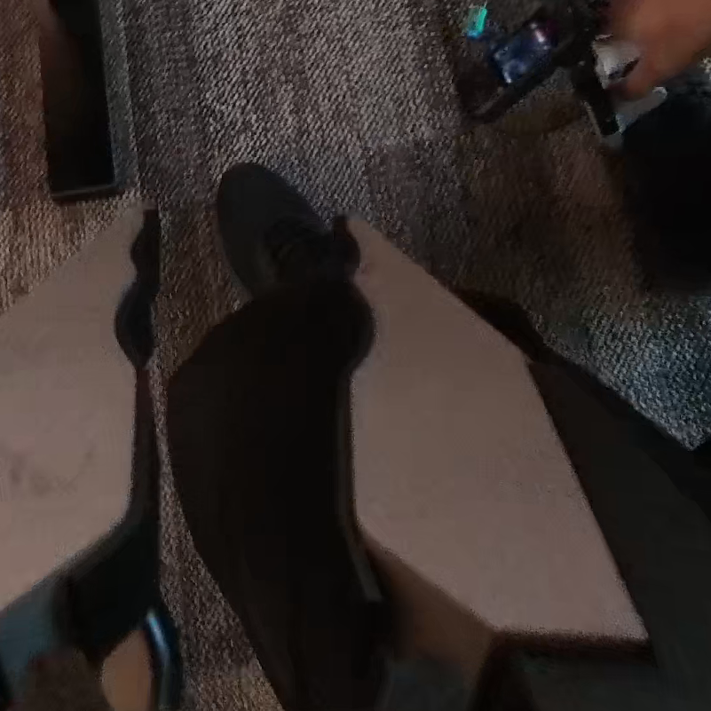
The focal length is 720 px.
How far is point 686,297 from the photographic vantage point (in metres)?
0.782

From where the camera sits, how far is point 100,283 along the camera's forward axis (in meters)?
0.103

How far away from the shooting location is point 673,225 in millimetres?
766

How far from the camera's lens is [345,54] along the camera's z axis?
0.789 meters

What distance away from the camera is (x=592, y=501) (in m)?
0.082

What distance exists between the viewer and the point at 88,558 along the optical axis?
0.068m

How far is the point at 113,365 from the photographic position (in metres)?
0.090
